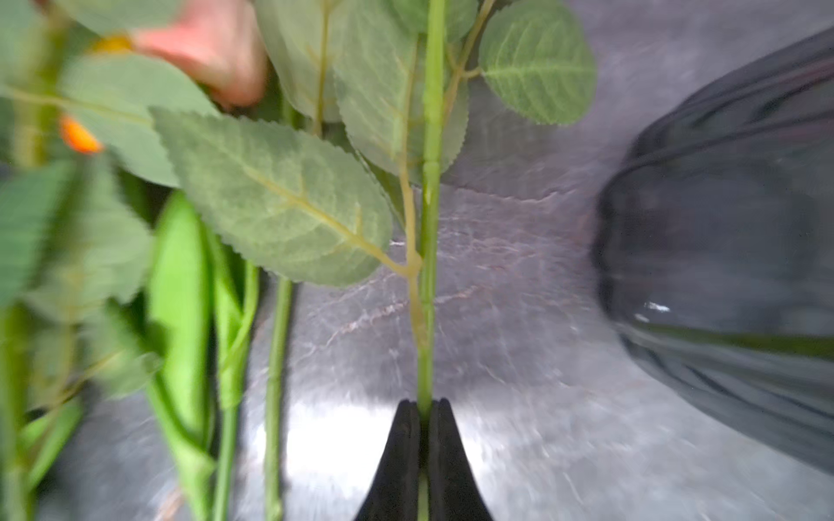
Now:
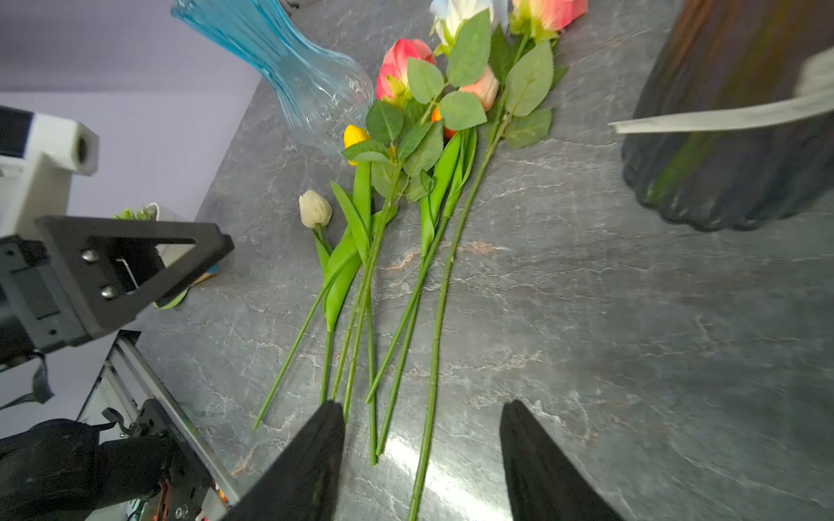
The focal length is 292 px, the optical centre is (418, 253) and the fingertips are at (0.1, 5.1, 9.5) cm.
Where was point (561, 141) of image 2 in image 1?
[454, 187]
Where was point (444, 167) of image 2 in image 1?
[177, 298]
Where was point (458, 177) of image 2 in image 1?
[230, 312]
